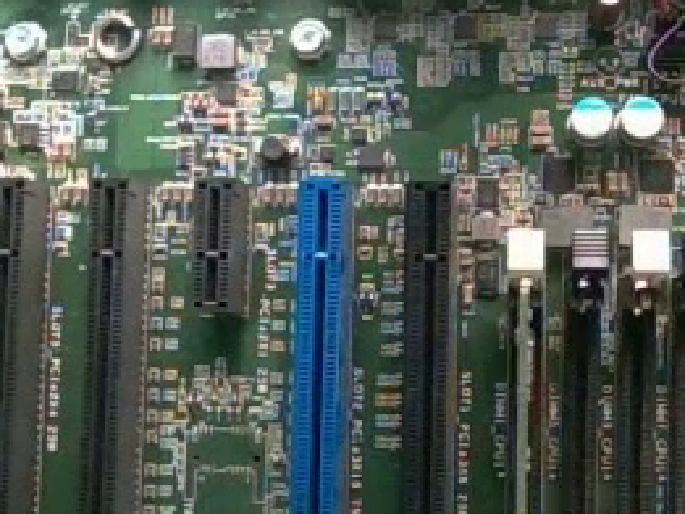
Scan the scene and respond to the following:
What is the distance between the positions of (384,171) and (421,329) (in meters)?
0.03

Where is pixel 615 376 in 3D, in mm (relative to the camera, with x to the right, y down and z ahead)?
(52, 23, 191)

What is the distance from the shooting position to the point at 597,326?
19.0cm

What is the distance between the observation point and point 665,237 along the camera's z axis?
6.91 inches

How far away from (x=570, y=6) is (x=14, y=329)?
0.12m

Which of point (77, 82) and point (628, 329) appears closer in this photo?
point (628, 329)

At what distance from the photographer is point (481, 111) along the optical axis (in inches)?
7.98

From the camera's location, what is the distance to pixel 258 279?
0.21 meters

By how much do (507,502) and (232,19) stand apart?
0.362ft

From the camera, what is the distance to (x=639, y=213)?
0.627 feet

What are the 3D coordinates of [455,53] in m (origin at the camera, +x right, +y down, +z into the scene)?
(0.023, -0.040, 0.205)

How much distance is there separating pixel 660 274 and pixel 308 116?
0.08 metres

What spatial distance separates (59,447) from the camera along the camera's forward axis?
8.36 inches

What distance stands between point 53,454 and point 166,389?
2.6cm

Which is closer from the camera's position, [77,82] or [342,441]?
[342,441]

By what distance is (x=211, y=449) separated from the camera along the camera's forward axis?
20.7cm

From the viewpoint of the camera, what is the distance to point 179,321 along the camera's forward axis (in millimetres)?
210

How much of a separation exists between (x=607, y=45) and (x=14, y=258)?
12.2 cm

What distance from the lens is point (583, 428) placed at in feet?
0.63

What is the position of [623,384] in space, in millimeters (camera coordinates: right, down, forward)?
(53, 24, 190)
